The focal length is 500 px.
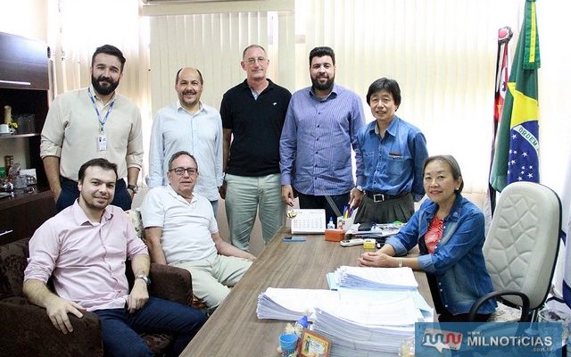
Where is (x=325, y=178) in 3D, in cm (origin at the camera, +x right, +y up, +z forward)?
(26, 0, 321)

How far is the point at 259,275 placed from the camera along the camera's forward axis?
6.38 ft

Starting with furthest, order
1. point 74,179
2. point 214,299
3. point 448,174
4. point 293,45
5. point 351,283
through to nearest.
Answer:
point 293,45 > point 74,179 > point 214,299 > point 448,174 > point 351,283

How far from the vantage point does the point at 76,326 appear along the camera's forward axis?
5.95 ft

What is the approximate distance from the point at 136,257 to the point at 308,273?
2.87ft

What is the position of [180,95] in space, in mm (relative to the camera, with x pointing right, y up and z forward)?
(-660, 525, 3139)

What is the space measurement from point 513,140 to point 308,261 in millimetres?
1884

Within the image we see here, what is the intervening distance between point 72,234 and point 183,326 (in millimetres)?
615

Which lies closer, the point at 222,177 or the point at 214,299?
the point at 214,299

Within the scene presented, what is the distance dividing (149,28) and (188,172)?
208cm

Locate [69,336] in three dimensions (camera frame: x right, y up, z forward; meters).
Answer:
(-0.79, -0.58, 1.83)

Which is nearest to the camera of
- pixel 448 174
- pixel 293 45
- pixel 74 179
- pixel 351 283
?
pixel 351 283

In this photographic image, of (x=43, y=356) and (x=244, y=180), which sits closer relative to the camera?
(x=43, y=356)

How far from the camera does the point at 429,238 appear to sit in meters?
2.13

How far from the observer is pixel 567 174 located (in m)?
2.94

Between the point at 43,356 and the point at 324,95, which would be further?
the point at 324,95

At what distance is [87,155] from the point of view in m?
2.91

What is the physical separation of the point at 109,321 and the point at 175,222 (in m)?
0.74

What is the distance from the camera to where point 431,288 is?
2.10 meters

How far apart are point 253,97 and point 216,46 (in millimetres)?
997

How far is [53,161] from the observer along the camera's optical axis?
291 cm

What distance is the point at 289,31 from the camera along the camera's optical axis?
403cm

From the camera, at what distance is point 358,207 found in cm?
301
